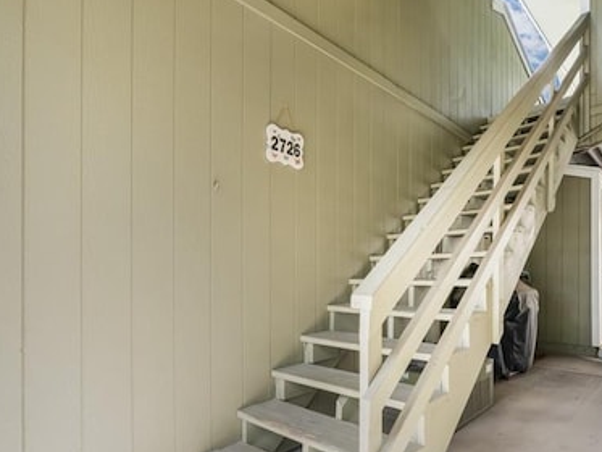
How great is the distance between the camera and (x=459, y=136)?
4206 millimetres

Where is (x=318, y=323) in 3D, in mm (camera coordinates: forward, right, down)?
(2583, 126, 634)

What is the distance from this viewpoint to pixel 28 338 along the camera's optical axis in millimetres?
1562

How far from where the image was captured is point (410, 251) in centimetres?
144

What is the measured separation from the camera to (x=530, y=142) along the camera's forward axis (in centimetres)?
256

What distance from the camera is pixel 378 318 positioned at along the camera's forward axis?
134cm

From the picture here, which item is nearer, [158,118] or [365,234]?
[158,118]

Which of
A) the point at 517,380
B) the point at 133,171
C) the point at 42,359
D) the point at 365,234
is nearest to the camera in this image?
the point at 42,359

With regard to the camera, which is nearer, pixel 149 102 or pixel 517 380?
pixel 149 102

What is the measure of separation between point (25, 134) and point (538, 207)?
3014 mm

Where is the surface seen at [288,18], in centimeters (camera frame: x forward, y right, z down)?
(261, -5, -120)

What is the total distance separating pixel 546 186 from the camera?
309 centimetres

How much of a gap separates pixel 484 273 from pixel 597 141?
3.24 metres

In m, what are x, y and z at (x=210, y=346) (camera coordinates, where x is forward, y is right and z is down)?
(2.06, -0.44, 0.61)

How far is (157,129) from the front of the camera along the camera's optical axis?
1985 mm

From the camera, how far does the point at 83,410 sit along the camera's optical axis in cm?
165

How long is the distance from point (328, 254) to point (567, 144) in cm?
274

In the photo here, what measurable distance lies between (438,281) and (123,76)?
5.15 feet

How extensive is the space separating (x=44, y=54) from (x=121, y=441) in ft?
5.06

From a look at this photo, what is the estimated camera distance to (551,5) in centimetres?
630

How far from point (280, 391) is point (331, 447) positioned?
0.64m

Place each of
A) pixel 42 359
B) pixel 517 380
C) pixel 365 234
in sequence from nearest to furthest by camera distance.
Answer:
1. pixel 42 359
2. pixel 365 234
3. pixel 517 380

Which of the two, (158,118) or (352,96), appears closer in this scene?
(158,118)
